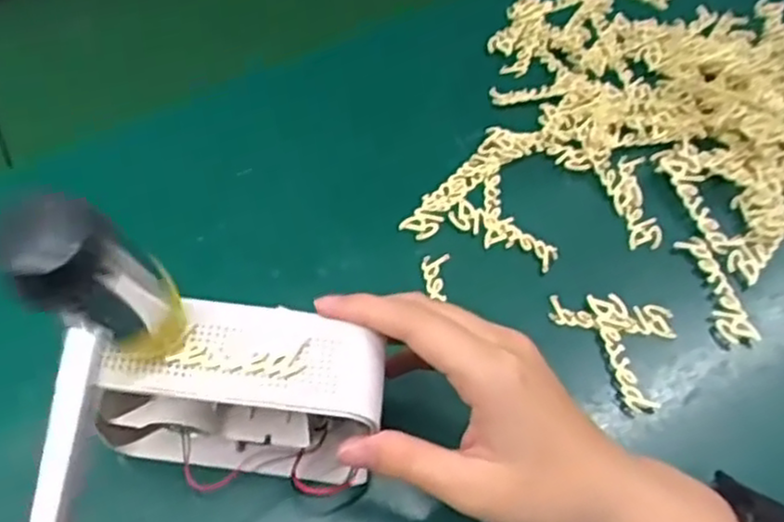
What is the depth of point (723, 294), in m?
0.396
